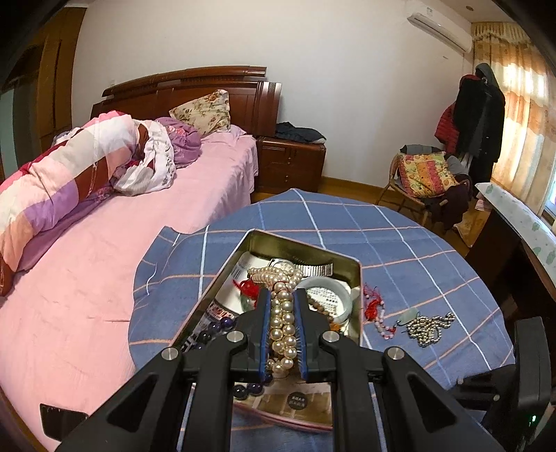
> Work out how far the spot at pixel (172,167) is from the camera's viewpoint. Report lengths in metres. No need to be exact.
0.8 m.
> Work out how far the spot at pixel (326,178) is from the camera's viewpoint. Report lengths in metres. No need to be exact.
2.1 m.
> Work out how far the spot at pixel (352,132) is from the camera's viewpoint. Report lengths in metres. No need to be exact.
1.8 m.
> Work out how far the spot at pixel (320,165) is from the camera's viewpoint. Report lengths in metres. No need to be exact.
1.6 m.
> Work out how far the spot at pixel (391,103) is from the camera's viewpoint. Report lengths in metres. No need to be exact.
1.6 m.
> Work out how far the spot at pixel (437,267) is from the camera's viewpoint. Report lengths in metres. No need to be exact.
0.3 m.
